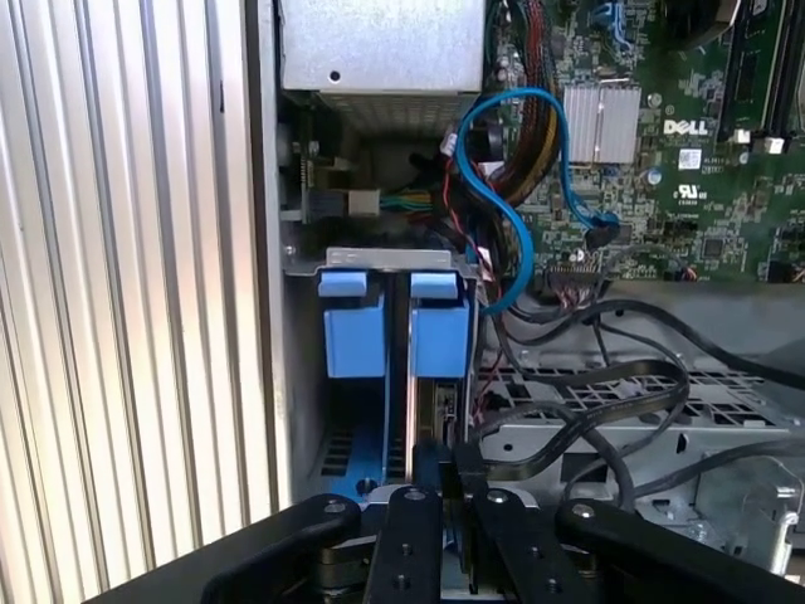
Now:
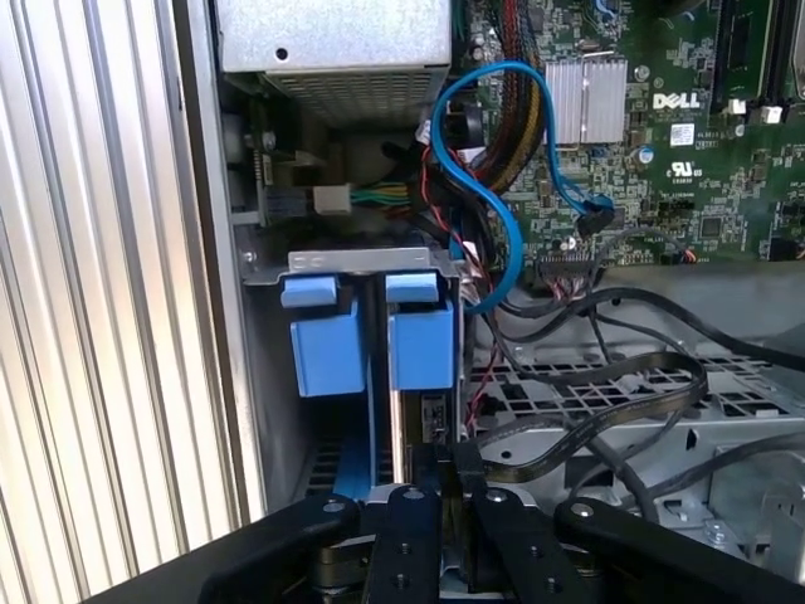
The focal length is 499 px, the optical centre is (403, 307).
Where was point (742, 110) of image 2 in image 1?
[747, 139]
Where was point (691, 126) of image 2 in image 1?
[698, 152]
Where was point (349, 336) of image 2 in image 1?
[375, 326]
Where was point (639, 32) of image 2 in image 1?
[654, 61]
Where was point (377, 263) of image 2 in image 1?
[404, 262]
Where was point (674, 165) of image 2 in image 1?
[681, 187]
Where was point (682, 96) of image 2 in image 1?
[691, 123]
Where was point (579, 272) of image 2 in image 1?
[585, 283]
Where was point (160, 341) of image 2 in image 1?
[188, 325]
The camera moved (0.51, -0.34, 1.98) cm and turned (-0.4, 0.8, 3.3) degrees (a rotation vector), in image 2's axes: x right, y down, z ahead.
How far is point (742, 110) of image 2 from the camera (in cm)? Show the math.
Match in image 1: (747, 139)
Lens distortion: small
Corrected for the turn = (747, 139) rotated by (0.4, -0.8, -3.3) degrees = (727, 117)
Disparity in x = 727 - 742 = -15 px
Pixels from centre = 727 - 403 = 324 px
Depth = (focal length * move right - pixels from centre * move ahead) / disparity = (499 * 0.51 - 324 * 1.98) / (-15) = (254.49 - 641.52) / (-15) = -387.03 / (-15) = 25.8 cm
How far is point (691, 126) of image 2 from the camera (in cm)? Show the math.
Match in image 1: (698, 152)
Lens distortion: small
Corrected for the turn = (698, 152) rotated by (0.4, -0.8, -3.3) degrees = (680, 133)
Disparity in x = 680 - 691 = -11 px
Pixels from centre = 680 - 403 = 277 px
Depth = (focal length * move right - pixels from centre * move ahead) / disparity = (499 * 0.51 - 277 * 1.98) / (-11) = (254.49 - 548.46) / (-11) = -293.97 / (-11) = 26.7 cm
